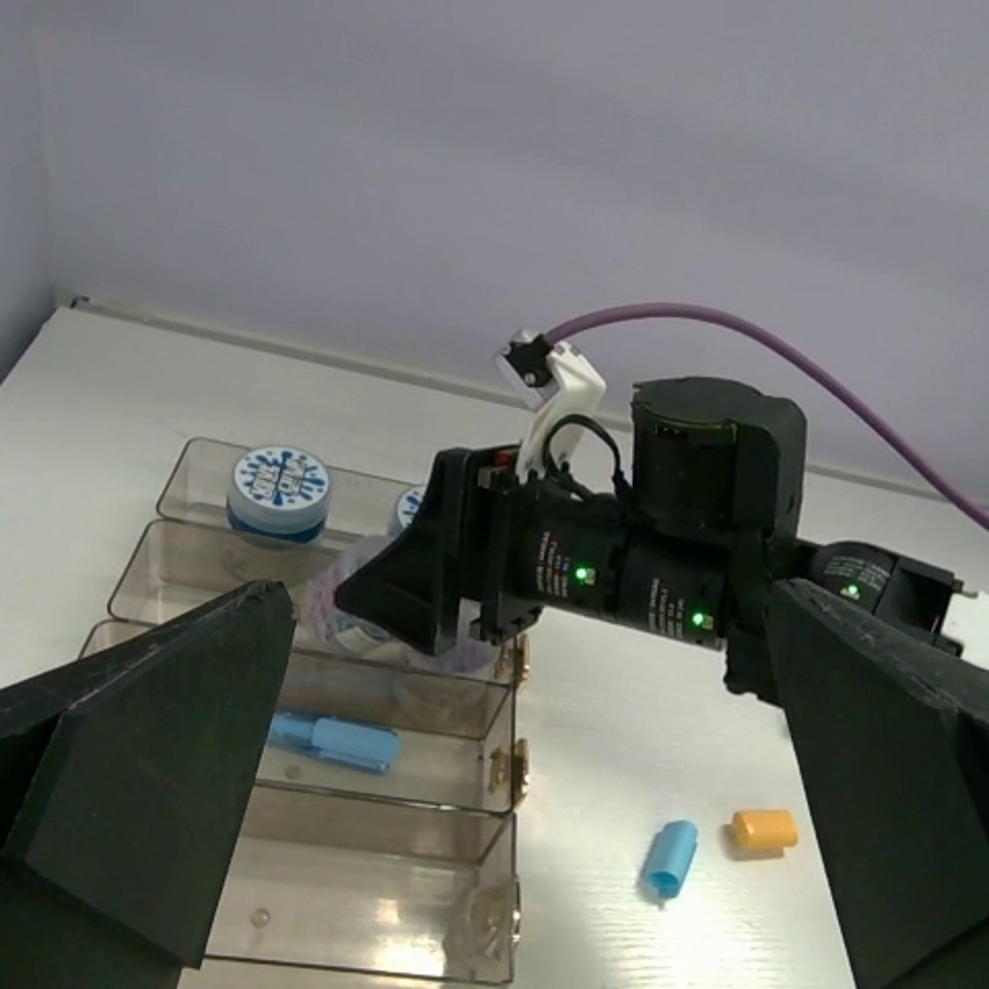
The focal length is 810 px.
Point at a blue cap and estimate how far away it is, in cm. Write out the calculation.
Pixel: (672, 849)
Edges: (657, 892), (684, 821)
Apparent size = sqrt((684 - 657)**2 + (892 - 821)**2) = 76 px
Physical size ~ 4.4 cm
Distance from the camera = focal length * physical size / apparent size = 810 * 4.4 / 76 = 46.9 cm
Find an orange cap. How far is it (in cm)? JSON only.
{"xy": [761, 829], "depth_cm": 50.0}
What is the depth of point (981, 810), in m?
0.075
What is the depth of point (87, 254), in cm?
68.3
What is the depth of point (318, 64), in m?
0.601
